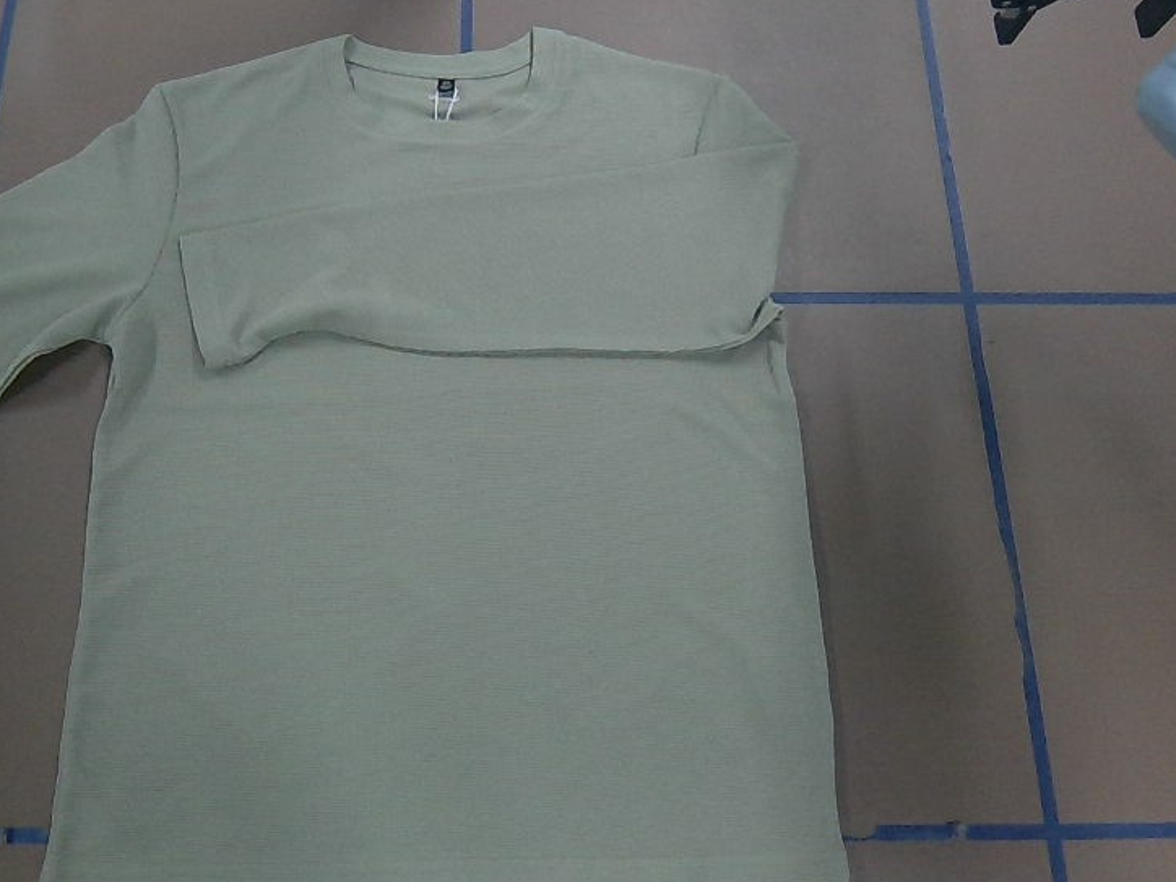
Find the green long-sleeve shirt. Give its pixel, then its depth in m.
(436, 502), 0.834 m
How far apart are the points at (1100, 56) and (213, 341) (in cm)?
79.1
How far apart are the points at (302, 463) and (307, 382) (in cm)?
6.4
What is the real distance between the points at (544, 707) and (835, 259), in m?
0.427
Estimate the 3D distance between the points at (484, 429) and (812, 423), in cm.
24.8
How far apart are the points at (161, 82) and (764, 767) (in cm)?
72.2
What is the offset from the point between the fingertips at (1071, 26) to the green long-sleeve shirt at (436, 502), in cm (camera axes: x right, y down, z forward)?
-40.9, 30.9, 11.2
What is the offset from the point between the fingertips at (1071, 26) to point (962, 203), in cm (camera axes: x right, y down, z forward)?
1.8, 6.9, 21.1
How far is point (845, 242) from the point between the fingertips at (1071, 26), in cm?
24.1
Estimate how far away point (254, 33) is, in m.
0.985
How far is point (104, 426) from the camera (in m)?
0.852
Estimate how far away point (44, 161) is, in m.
0.933
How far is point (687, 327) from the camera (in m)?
0.879
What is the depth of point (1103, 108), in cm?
97.5
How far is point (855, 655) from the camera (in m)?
0.800
